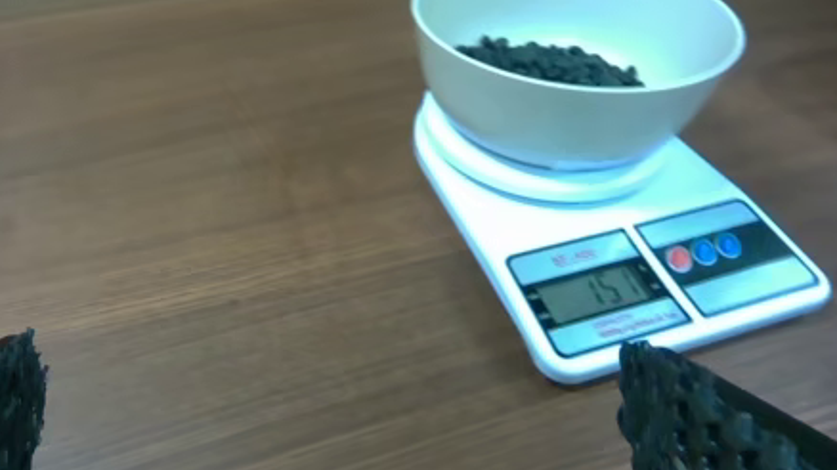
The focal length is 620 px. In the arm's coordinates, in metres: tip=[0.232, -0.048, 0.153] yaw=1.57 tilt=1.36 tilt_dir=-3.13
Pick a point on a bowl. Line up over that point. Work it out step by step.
Bowl: pixel (600, 2)
Where the gripper would land: below the image
Offset right in the image ≈ 0.158 m
Offset up in the image ≈ 0.312 m
Image right, in the arm's axes = (cos(yaw), sin(yaw)) = (cos(1.57), sin(1.57)) = (0.001, 1.000)
Image up, in the arm's axes = (-sin(yaw), cos(yaw)) = (-1.000, 0.001)
Move = offset right · image right + offset up · image up = 0.158 · (0.001, 1.000) + 0.312 · (-1.000, 0.001) = (-0.312, 0.158) m
New position = tip + move = (0.232, -0.048) + (-0.312, 0.158) = (-0.080, 0.110) m
Length of the move = √((-0.312)² + 0.158²) = 0.350 m
Lined up before the move (within 0.02 m)? 0.350 ≥ 0.02, so no
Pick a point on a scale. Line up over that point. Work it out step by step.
Scale: pixel (635, 251)
Where the gripper would land: below the image
Offset right in the image ≈ 0.137 m
Offset up in the image ≈ 0.155 m
Image right, in the arm's axes = (cos(yaw), sin(yaw)) = (cos(1.57), sin(1.57)) = (0.001, 1.000)
Image up, in the arm's axes = (-sin(yaw), cos(yaw)) = (-1.000, 0.001)
Move = offset right · image right + offset up · image up = 0.137 · (0.001, 1.000) + 0.155 · (-1.000, 0.001) = (-0.155, 0.137) m
New position = tip + move = (0.232, -0.048) + (-0.155, 0.137) = (0.077, 0.089) m
Length of the move = √((-0.155)² + 0.137²) = 0.207 m
Lined up before the move (within 0.02 m)? 0.207 ≥ 0.02, so no
